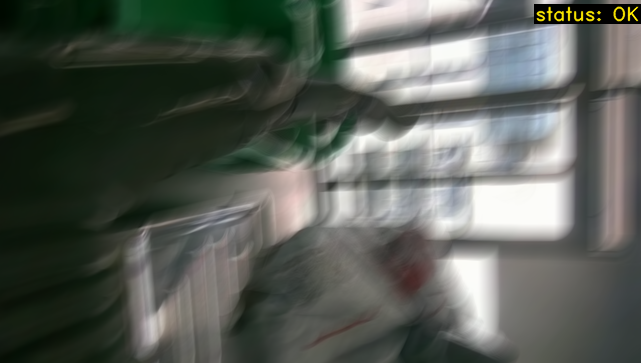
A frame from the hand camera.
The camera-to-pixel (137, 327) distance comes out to 25.9 cm.
